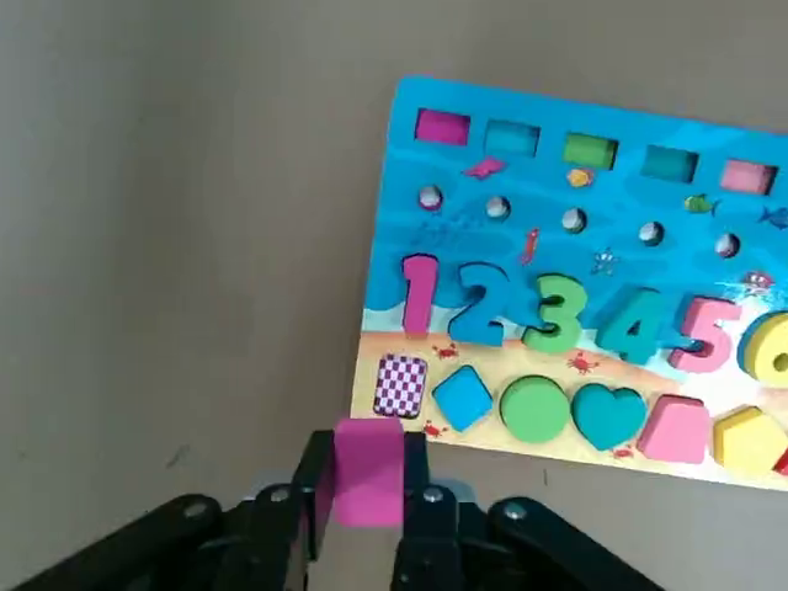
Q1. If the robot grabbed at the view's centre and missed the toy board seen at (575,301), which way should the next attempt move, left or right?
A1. right

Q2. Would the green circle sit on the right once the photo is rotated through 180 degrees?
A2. no

